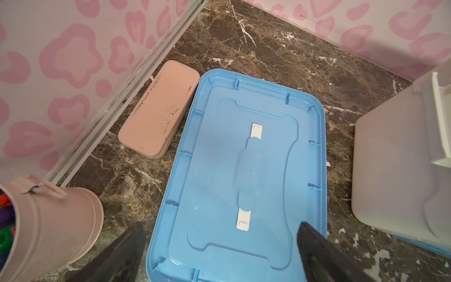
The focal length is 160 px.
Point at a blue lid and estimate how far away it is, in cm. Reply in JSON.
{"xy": [246, 187], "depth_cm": 25.5}
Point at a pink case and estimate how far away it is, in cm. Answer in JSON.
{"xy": [151, 125], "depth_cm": 24.4}
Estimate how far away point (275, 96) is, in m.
0.32
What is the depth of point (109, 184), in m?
0.24
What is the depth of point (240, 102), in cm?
30.5
